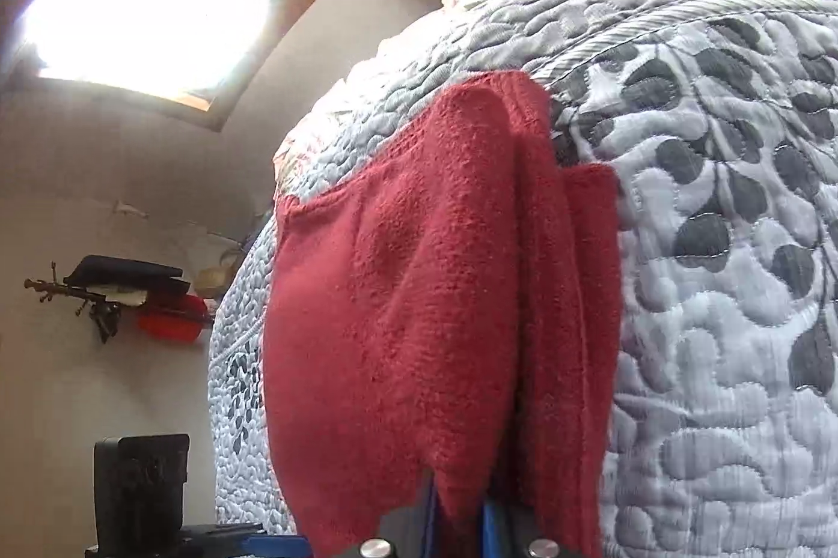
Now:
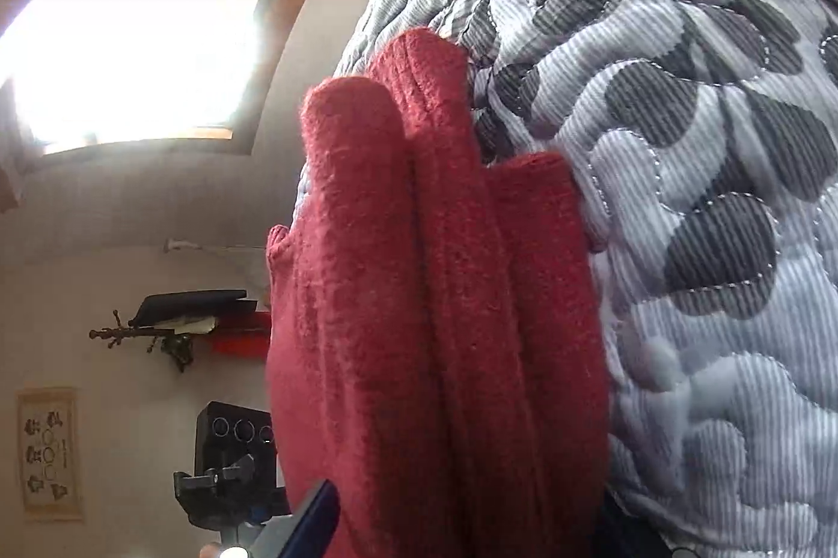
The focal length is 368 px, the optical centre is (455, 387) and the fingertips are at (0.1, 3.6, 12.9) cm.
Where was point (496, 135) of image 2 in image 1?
[567, 150]
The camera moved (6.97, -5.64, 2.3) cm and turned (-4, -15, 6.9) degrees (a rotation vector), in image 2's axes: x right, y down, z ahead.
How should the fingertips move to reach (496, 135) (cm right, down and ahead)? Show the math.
Same point in image 1: (567, 150)
Lens distortion: too large to triangulate
Depth ≈ 11.3 cm
Right of the camera ≈ 1.6 cm
Down from the camera ≈ -9.4 cm
Offset = (right, down, depth) − fingertips = (1.6, -9.4, 11.3) − (0.1, 3.6, 12.9) = (1.5, -13.0, -1.6) cm
Would closing now pinch that exact spot? no
